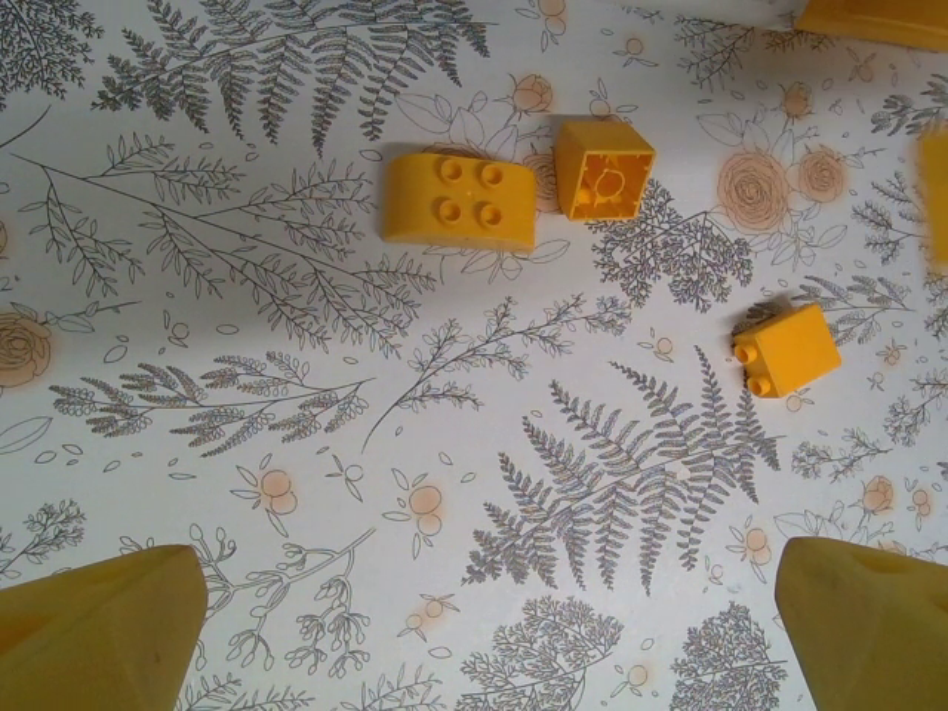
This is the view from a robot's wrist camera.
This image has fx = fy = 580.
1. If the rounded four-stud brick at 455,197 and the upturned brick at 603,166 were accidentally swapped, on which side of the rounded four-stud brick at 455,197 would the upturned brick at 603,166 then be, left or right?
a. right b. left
b
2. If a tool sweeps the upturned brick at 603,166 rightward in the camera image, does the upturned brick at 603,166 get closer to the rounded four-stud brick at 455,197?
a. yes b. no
b
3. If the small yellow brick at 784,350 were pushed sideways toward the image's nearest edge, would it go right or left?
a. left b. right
b
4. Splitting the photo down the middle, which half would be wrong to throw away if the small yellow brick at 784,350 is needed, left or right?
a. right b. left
a
